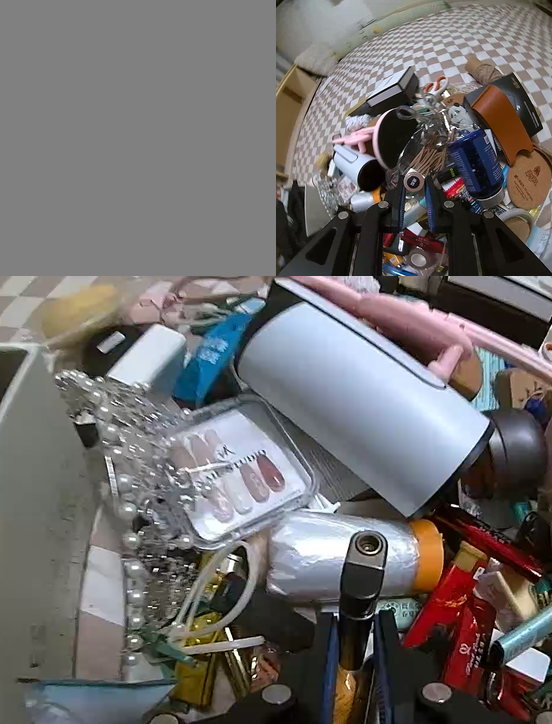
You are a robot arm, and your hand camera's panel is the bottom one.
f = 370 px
What's the distance from my viewpoint to the grey torch @ (363, 578), in cm? Answer in JSON. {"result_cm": 8.9}
Let me know the depth of pixel (188, 516). Use cm. Answer in JSON. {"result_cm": 16.0}
What's the camera's distance to pixel (77, 485), in cm? Answer in JSON. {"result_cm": 16.3}
